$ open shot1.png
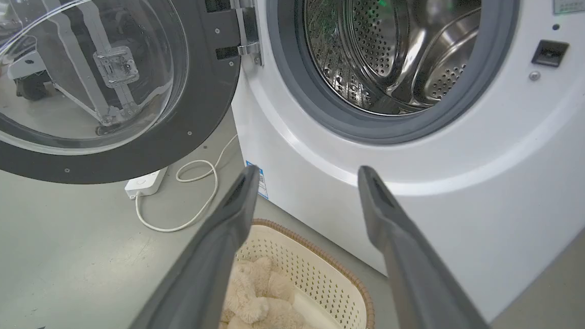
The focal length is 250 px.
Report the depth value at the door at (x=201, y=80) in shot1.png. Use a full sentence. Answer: The estimated depth of the door at (x=201, y=80) in shot1.png from the camera is 16.8 inches.
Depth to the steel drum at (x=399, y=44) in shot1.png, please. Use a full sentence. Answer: The steel drum at (x=399, y=44) in shot1.png appears at a camera distance of 24.4 inches.
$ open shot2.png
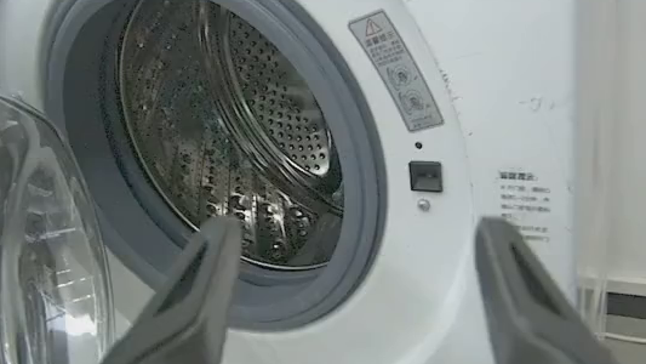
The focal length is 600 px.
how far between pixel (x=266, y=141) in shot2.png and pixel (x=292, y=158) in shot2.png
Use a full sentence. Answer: distance from pixel (x=266, y=141) in shot2.png to pixel (x=292, y=158) in shot2.png is roughly 1.8 inches
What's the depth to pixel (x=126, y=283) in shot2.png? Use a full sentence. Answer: The depth of pixel (x=126, y=283) in shot2.png is 22.9 inches.
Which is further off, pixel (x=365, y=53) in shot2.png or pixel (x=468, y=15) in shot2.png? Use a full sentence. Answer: Between pixel (x=365, y=53) in shot2.png and pixel (x=468, y=15) in shot2.png, the more distant from the lens is pixel (x=365, y=53) in shot2.png.
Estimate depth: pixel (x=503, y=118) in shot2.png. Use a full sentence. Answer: The estimated depth of pixel (x=503, y=118) in shot2.png from the camera is 13.2 inches.
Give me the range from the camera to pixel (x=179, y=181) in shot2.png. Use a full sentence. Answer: The distance between the lens and pixel (x=179, y=181) in shot2.png is 26.3 inches.
